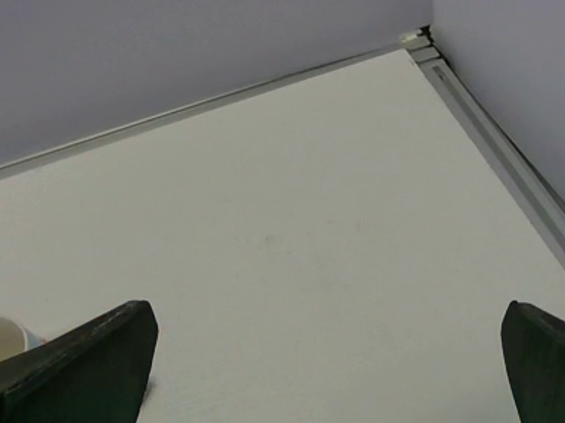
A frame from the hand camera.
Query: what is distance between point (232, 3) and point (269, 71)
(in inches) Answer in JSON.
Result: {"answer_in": 4.3}
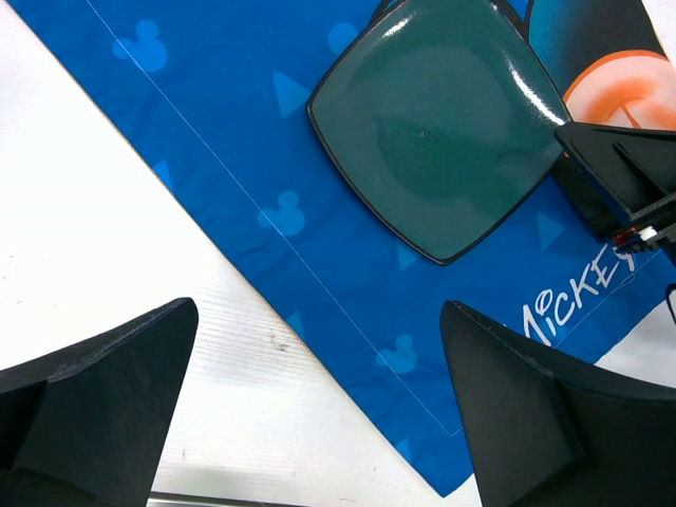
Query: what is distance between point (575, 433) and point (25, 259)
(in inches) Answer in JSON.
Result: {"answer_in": 13.7}
